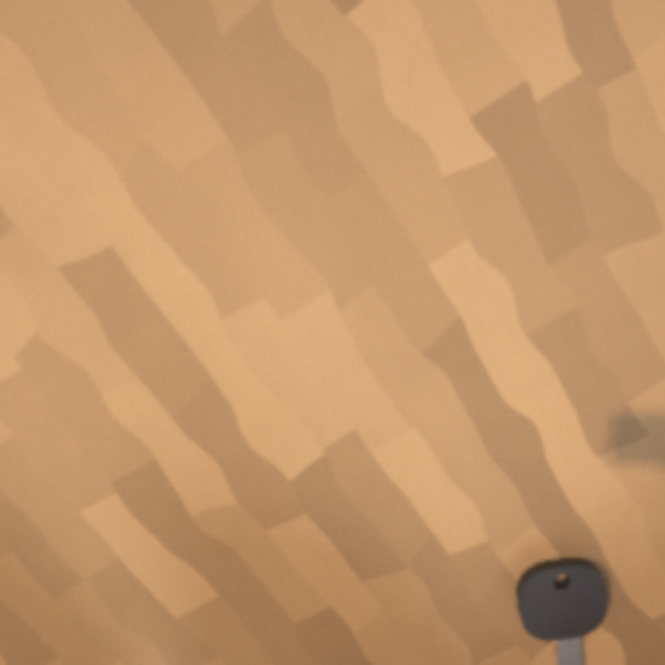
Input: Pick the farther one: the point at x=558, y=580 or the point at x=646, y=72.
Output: point at x=558, y=580
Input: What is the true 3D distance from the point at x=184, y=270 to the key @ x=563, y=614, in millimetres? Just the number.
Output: 114
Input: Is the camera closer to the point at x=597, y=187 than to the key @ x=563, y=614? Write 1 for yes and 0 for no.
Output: 1
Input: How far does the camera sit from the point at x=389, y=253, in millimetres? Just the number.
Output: 151
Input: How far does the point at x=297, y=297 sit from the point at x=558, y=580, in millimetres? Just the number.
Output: 89
